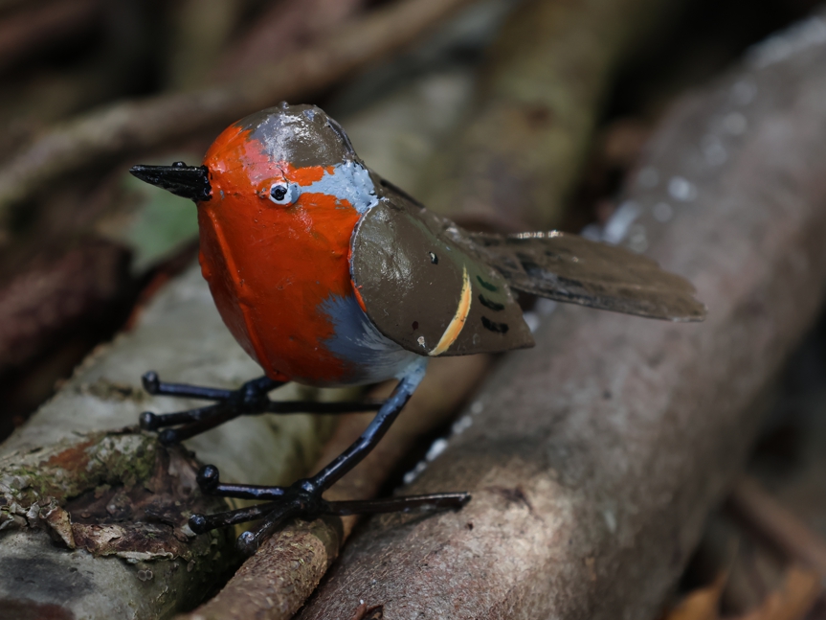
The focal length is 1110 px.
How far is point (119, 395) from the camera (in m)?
0.35
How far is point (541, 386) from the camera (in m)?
0.39
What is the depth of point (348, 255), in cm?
28.2
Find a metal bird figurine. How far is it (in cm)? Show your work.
Pixel: (361, 294)
Endpoints: (212, 294), (691, 289)
Apparent size = √((691 - 212)² + (294 - 289)²) = 479 px
Real size ≈ 12.5 cm
Distance = focal length × real size / apparent size = 1110 × 12.5 / 479 = 29.0 cm
